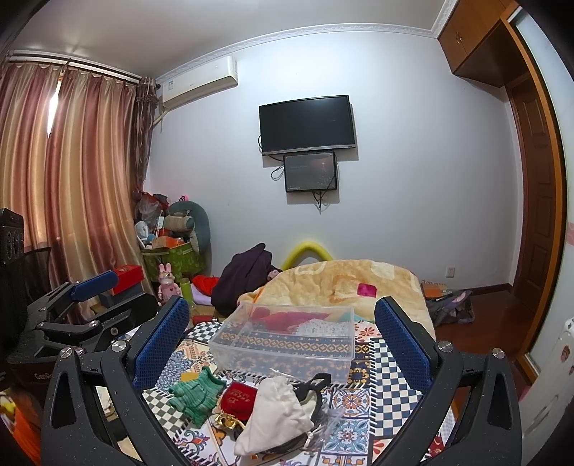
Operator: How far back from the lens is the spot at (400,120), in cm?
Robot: around 137.5 cm
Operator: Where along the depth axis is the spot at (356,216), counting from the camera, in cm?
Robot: around 164.2 cm
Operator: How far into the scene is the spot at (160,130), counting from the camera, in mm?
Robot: around 1956 mm
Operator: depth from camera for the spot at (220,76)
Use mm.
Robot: around 1537 mm
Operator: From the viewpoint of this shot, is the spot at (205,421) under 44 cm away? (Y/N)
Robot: Y
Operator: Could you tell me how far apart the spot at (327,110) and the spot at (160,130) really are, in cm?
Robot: around 175.0 cm
